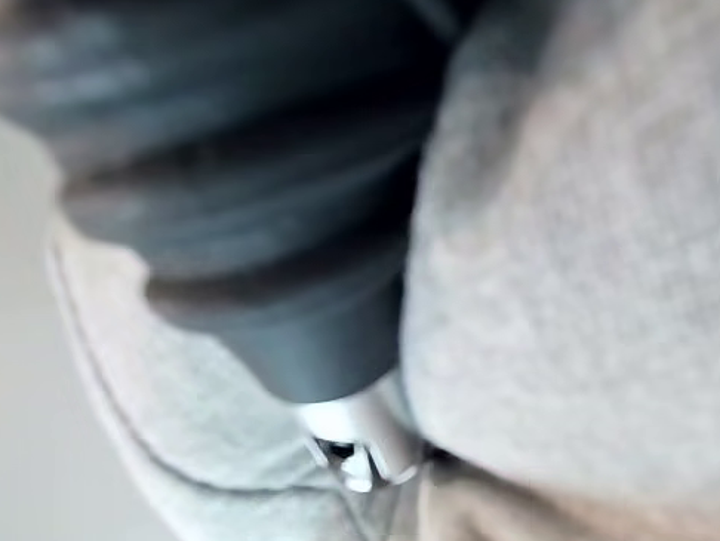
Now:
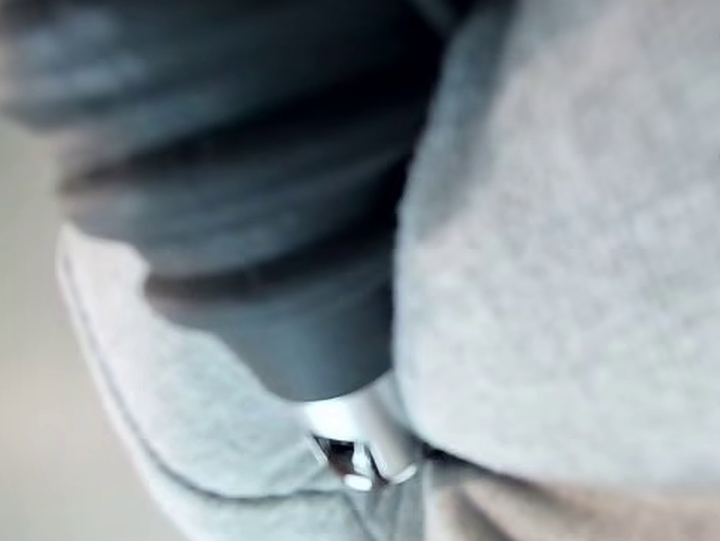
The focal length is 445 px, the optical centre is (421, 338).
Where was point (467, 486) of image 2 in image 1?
moved
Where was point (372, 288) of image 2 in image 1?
on the gripper
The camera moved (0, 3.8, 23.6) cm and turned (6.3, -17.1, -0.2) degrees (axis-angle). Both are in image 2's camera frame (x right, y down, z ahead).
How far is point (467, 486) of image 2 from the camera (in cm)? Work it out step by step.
In image 1: it moved, so can't triangulate
Depth by eye ≈ 7.5 cm
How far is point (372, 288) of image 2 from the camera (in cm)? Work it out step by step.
In image 1: it moves with the camera, so can't triangulate
Depth by eye ≈ 6.6 cm
